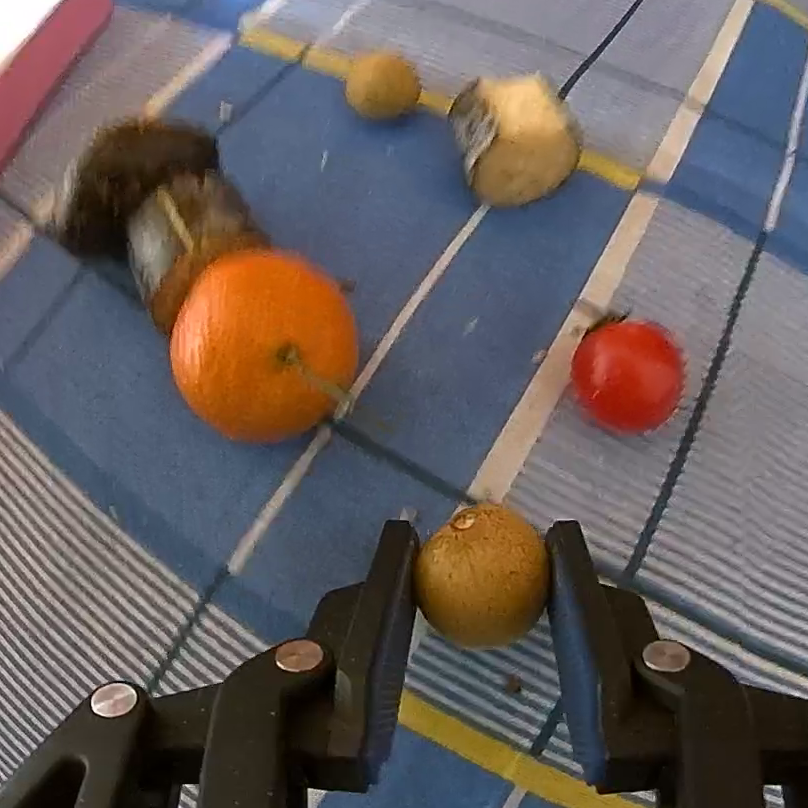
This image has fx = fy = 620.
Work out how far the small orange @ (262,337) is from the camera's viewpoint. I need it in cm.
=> ~11.5 centimetres.
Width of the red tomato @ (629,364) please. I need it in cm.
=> ~2.5 centimetres.
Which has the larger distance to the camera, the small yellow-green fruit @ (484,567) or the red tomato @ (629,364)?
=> The red tomato.
